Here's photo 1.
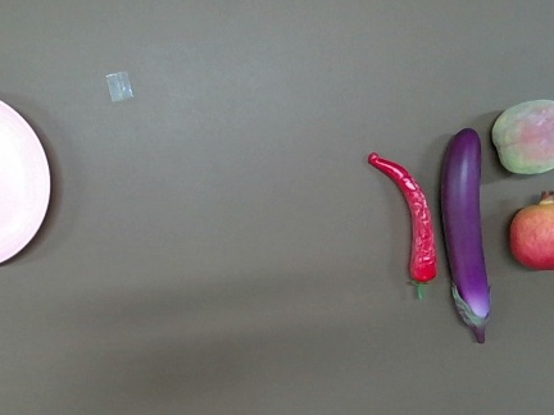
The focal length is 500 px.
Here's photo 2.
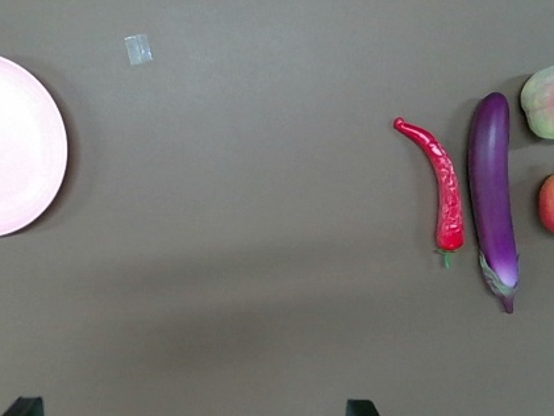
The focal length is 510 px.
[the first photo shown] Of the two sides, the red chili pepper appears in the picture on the right.
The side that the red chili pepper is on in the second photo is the right.
